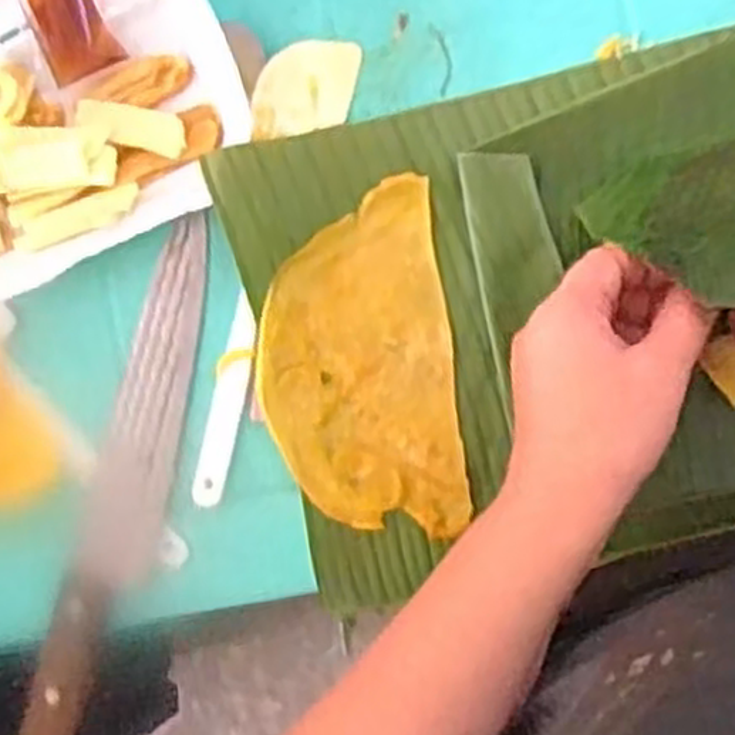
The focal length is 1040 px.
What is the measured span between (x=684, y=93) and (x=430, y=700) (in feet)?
0.973

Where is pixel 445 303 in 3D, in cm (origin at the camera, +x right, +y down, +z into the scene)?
(3.8, -3.1, 50.1)

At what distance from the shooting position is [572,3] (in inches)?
19.26

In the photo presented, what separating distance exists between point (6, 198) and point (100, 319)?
0.075 meters

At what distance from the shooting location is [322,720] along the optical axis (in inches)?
13.56

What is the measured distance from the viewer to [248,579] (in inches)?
20.46

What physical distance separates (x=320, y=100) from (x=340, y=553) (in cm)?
22.2

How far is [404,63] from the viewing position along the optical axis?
19.78 inches

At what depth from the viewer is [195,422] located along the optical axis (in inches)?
20.53

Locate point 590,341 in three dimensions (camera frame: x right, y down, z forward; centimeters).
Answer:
(8.4, -1.0, 39.4)

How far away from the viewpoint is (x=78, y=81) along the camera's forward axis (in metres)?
0.517

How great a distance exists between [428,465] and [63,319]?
19.9cm

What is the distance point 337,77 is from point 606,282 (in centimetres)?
17.5

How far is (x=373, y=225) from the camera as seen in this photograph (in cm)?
50.2

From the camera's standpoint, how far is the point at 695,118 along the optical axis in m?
0.476

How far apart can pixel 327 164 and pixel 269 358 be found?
0.098m

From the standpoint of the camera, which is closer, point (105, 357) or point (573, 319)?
point (573, 319)

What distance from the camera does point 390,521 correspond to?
1.688 ft

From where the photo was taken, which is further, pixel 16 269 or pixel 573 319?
pixel 16 269

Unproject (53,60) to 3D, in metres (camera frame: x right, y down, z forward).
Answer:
(-0.153, -0.150, 0.510)

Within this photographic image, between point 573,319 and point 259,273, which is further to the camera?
point 259,273
